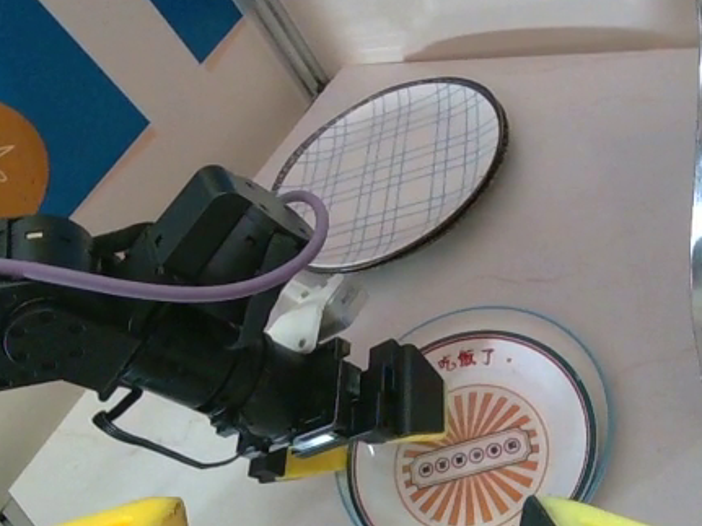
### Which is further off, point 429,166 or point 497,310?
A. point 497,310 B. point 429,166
B. point 429,166

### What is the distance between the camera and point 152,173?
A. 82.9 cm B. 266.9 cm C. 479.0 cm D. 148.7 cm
A. 82.9 cm

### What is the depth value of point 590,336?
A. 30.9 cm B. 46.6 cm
B. 46.6 cm

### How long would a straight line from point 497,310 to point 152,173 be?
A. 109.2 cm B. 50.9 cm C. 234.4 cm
B. 50.9 cm

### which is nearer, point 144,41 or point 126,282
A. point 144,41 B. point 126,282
B. point 126,282

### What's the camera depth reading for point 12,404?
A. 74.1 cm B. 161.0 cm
A. 74.1 cm

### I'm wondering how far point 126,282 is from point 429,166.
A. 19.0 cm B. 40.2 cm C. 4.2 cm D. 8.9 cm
B. 40.2 cm

